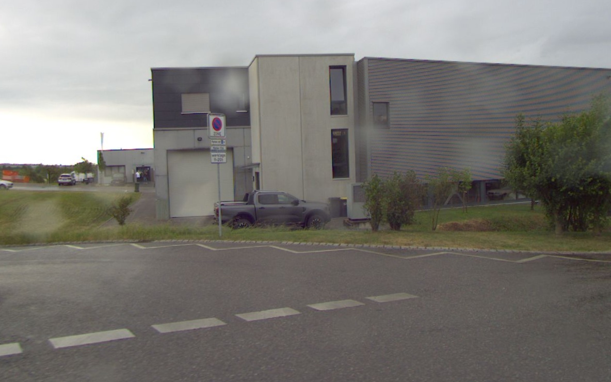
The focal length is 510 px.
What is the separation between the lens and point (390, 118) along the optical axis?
28.8m

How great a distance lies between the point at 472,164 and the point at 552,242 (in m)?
19.2

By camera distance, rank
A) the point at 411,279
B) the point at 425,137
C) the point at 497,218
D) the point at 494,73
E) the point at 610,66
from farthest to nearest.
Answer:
1. the point at 610,66
2. the point at 494,73
3. the point at 425,137
4. the point at 497,218
5. the point at 411,279

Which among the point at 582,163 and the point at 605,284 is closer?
the point at 605,284

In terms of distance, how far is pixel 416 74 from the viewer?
29.6 meters

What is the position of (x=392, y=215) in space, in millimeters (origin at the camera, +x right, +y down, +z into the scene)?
(2478, 664, 15251)

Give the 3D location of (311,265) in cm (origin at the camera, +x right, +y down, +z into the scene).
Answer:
(10, 126, 911)

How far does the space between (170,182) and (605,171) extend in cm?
2266

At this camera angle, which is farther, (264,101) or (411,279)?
(264,101)

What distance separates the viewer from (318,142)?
28672mm

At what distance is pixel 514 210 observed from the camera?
26.0 m

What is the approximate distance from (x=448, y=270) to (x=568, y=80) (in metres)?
31.3

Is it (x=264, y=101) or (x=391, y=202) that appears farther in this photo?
(x=264, y=101)

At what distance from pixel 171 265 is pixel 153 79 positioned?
23.1 meters

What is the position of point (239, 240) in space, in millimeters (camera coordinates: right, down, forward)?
(-1656, 1176, 12588)

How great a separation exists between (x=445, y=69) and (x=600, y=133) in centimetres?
1691

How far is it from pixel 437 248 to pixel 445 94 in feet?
68.3

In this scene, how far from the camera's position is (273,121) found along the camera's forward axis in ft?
91.7

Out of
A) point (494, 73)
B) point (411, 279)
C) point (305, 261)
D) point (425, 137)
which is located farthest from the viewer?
point (494, 73)

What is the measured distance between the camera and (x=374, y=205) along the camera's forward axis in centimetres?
1428

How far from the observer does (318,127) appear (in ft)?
93.8

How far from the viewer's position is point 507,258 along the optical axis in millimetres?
10401

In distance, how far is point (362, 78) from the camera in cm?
2777
